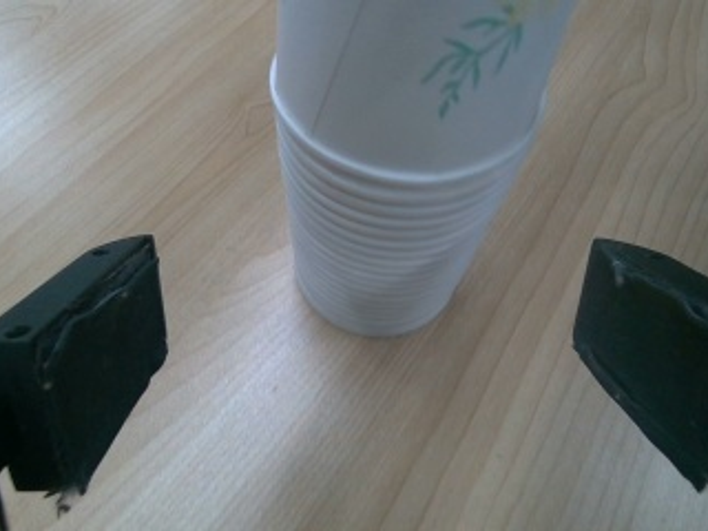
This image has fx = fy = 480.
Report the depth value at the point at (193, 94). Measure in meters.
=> 0.263 m.
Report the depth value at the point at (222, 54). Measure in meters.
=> 0.279 m.
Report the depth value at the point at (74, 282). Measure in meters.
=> 0.076 m.
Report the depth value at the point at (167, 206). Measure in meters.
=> 0.228 m.
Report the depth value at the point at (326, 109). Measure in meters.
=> 0.113 m.
